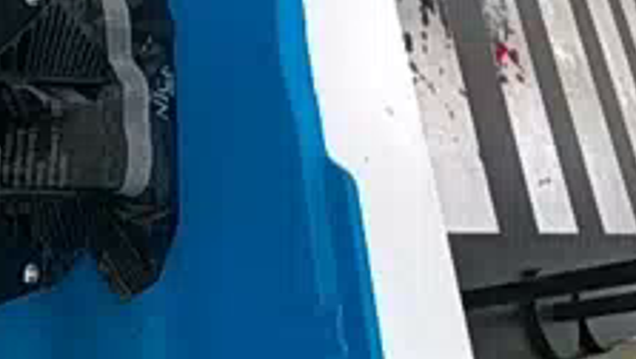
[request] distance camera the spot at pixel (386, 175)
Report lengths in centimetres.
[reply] 32.2 cm.
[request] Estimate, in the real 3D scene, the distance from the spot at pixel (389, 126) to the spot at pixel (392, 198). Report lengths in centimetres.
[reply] 4.1 cm.
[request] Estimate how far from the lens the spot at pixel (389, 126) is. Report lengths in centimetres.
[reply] 33.6 cm.
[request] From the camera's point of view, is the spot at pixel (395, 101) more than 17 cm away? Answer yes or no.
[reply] Yes.
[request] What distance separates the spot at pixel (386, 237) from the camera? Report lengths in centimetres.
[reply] 30.6 cm.
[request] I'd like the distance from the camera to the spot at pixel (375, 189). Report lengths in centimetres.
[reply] 31.1 cm.
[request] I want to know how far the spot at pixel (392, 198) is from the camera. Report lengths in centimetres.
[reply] 32.0 cm.
